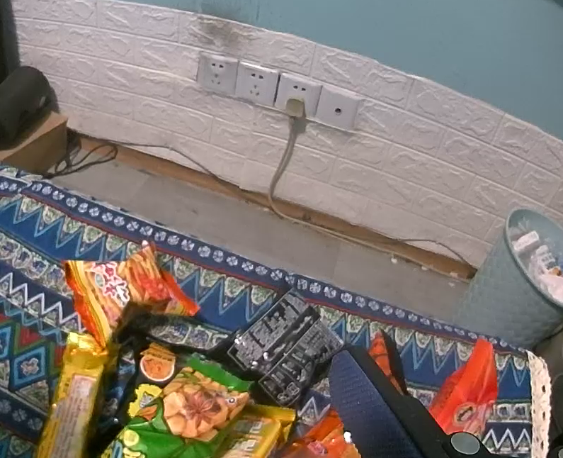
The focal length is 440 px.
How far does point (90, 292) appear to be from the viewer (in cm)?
30.9

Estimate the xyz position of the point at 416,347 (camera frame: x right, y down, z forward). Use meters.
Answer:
(0.130, 0.106, 0.385)

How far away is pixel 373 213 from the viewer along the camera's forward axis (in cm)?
99.0

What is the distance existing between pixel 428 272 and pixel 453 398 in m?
0.75

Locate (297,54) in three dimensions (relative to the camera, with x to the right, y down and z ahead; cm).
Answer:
(4.4, -32.9, 79.4)

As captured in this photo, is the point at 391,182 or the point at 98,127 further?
the point at 98,127

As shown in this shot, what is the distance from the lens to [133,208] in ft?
3.11

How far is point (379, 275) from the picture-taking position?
977 mm

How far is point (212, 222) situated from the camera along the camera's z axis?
0.97 metres

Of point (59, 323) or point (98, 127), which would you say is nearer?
point (59, 323)

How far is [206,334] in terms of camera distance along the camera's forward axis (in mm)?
363

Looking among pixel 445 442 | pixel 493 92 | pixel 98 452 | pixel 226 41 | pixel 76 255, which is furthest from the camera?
pixel 226 41

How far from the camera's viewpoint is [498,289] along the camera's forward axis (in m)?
0.75

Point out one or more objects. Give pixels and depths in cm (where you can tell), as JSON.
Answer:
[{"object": "green bag", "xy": [169, 450], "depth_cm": 23.3}, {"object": "black packet", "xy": [282, 347], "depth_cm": 33.3}, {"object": "red-orange bag", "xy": [470, 393], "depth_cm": 30.4}, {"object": "pale bin", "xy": [537, 273]}, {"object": "orange packet", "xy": [127, 291], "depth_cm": 31.0}]

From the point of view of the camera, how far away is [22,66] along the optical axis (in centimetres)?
88.8

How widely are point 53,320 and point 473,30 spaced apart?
2.569ft

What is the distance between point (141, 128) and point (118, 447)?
881 mm

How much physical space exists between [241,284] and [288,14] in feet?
1.87
